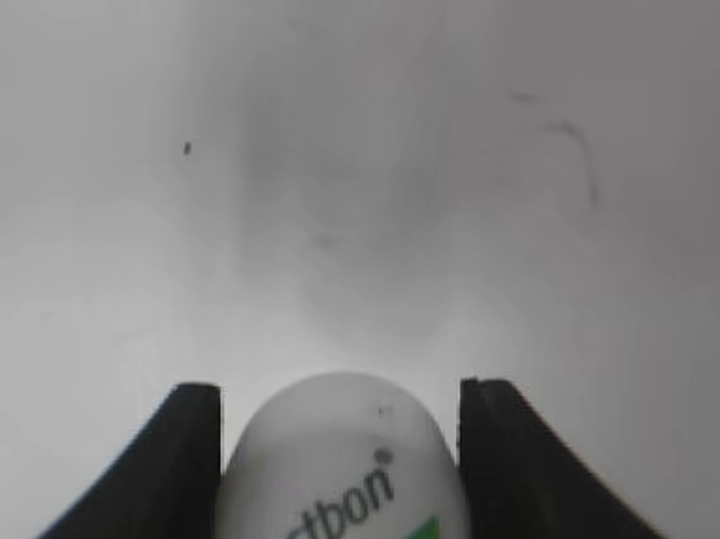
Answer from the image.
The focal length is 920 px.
> What is the Euclidean distance between the spot at pixel (229, 245) and the spot at pixel (681, 153) (inches)? Leave out the unit.
2.7
> 7 inches — is the spot at pixel (147, 227) closer than that to the camera? Answer yes or no.
Yes.
> What is the depth value of the spot at pixel (636, 164) (inches)? Leave out the unit.
5.3
